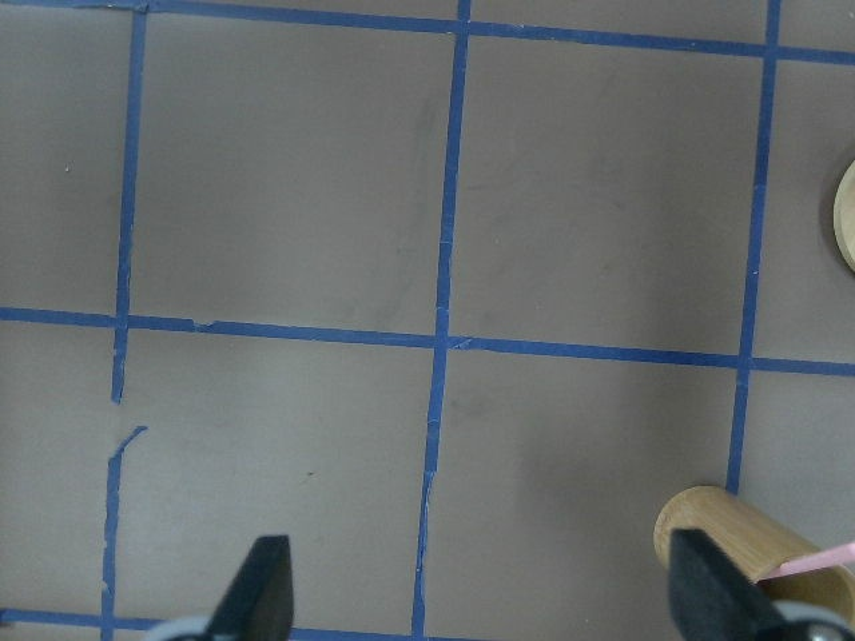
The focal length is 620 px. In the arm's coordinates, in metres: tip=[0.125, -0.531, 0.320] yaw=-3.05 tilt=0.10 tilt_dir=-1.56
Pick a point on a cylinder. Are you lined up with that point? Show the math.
Cylinder: pixel (736, 534)
Where the gripper would land: (444, 399)
Offset right in the picture ~ 0.186 m
Offset up in the picture ~ -0.082 m
Picture right, in the arm's axes = (cos(yaw), sin(yaw)) = (cos(-3.05), sin(-3.05)) = (-0.996, -0.091)
Picture up, in the arm's axes = (-sin(yaw), cos(yaw)) = (0.091, -0.996)
Move = offset right * picture right + offset up * picture up = 0.186 * (-0.996, -0.091) + (-0.082) * (0.091, -0.996) = (-0.193, 0.065) m
Goal = tip + move = (0.125, -0.531) + (-0.193, 0.065) = (-0.068, -0.466) m
Distance to move = sqrt((-0.193)**2 + 0.065**2) = 0.204 m
Lined up (within 0.02 m)? 0.204 >= 0.02, so no
